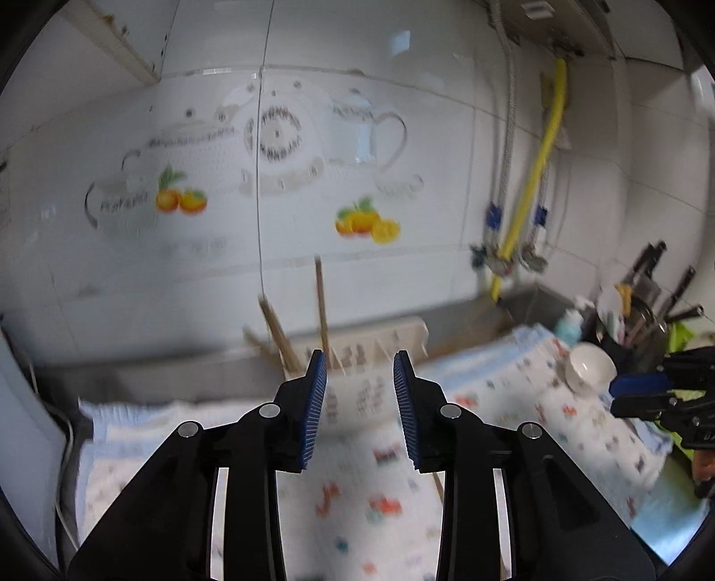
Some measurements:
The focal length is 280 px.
What depth would a depth sensor at the camera report for point (352, 196)? Use a full sentence.
Answer: Relative to the camera, point (352, 196) sits at a depth of 34.6 cm.
what is distance of point (194, 383) to the camera
Use a full sentence.
Answer: The depth of point (194, 383) is 32.5 cm.
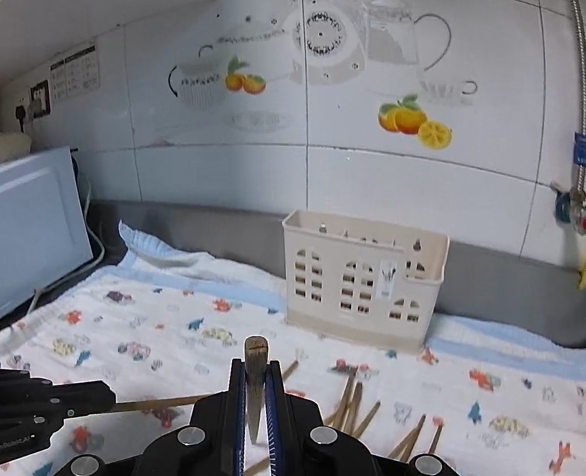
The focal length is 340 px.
What depth would a depth sensor at the camera report for point (320, 201)? Use a full sentence.
Answer: Relative to the camera, point (320, 201) sits at a depth of 50.5 cm.
what is distance of point (299, 361) to the camera
Use a full sentence.
Answer: The depth of point (299, 361) is 38.8 cm.
